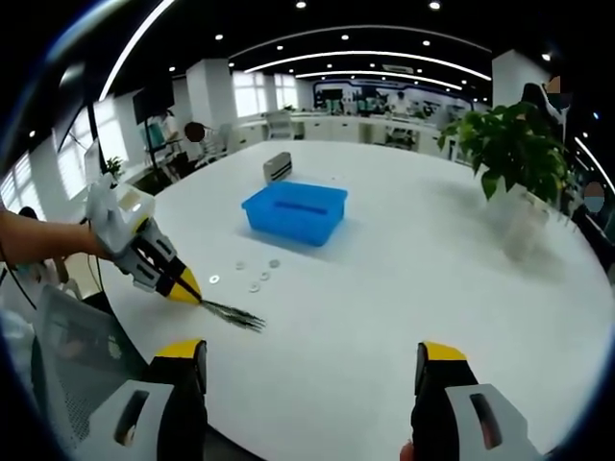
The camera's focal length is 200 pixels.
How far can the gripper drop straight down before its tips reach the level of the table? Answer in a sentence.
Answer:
The tips are 84 millimetres up.
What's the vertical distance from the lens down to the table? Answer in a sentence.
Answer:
The camera is at 212 millimetres.
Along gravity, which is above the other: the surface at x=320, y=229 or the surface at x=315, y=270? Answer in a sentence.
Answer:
The surface at x=320, y=229 is higher.
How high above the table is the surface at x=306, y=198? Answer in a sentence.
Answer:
It's 25 millimetres up.
